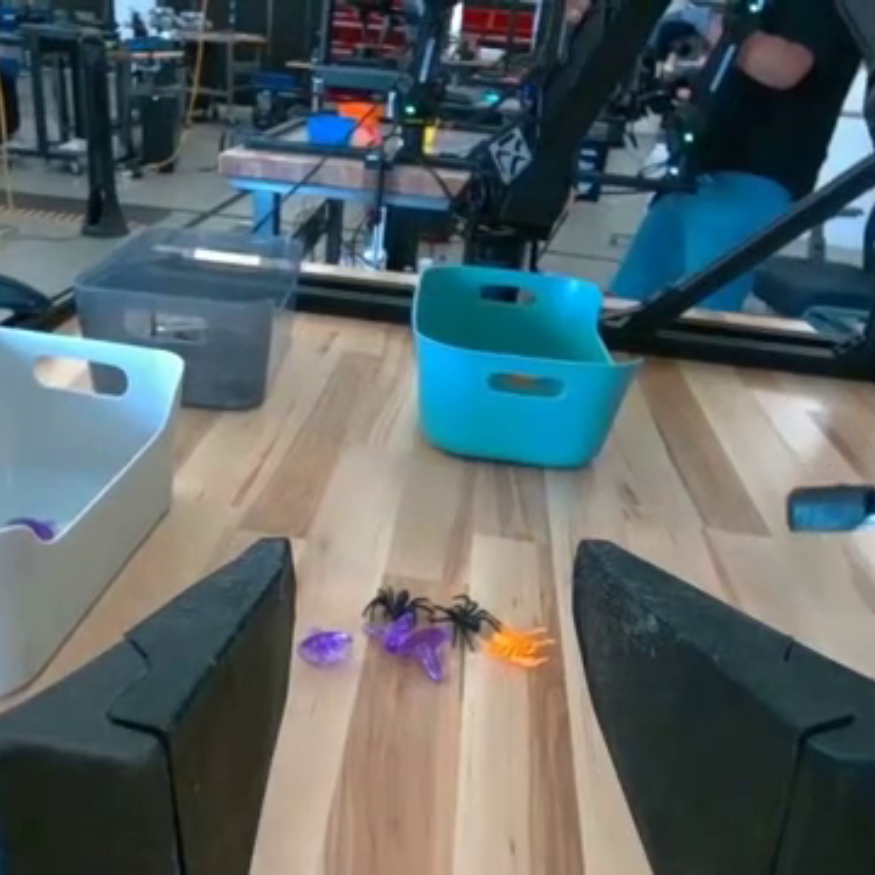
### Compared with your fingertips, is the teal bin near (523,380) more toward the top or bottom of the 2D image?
The teal bin near (523,380) is closer to the top edge than the fingertips.

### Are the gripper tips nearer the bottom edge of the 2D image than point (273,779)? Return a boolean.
False.

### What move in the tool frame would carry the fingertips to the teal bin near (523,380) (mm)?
In the gripper frame, the offset from the fingertips to the teal bin near (523,380) is 86 millimeters to the right, 77 millimeters down and 390 millimeters forward.

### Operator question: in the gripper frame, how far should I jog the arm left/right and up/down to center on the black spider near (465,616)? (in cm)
The gripper should go 3.4 centimeters to the right and 14.8 centimeters down.

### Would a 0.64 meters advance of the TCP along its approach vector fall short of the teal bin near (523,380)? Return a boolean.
false

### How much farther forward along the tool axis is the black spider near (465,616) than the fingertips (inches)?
Still 8.9 inches.

